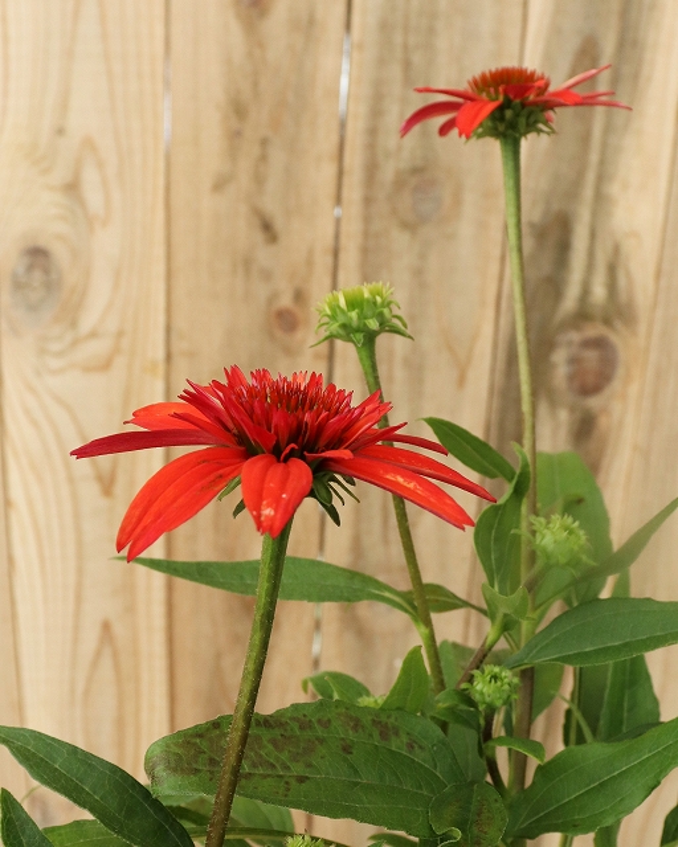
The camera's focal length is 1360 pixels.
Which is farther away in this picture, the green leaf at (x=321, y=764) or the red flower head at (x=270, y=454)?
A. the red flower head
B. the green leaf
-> B.
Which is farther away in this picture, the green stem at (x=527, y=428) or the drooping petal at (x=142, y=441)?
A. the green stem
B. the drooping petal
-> A.
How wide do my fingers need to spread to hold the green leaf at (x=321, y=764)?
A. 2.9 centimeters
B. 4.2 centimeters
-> A.
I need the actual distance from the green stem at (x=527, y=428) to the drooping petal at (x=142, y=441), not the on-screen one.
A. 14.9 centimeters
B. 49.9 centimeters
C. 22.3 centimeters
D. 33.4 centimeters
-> A.
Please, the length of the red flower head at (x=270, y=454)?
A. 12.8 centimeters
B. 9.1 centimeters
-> B.
